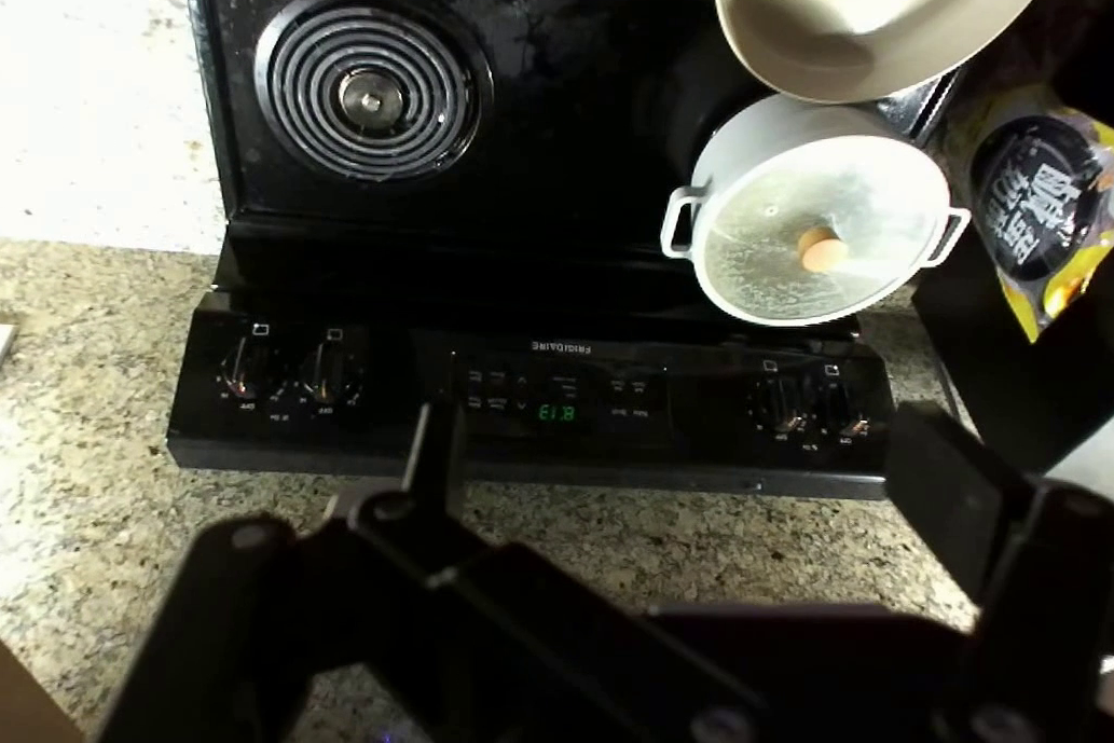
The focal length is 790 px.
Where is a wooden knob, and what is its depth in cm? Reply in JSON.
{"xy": [823, 249], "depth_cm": 78.2}
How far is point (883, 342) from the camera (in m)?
1.060
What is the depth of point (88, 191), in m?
0.921
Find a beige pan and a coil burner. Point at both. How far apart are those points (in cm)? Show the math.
Beige pan: at (874, 31), depth ~ 76.8 cm
Coil burner: at (372, 100), depth ~ 78.7 cm
Gap across the image ~ 49.4 cm
Depth gap = 78.7 - 76.8 = 1.9 cm
Total distance = sqrt(gap across the image**2 + depth gap**2) = sqrt(49.4**2 + 1.9**2) = 49.4 cm
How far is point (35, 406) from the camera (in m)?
0.819
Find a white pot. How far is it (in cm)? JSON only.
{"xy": [755, 145], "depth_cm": 76.7}
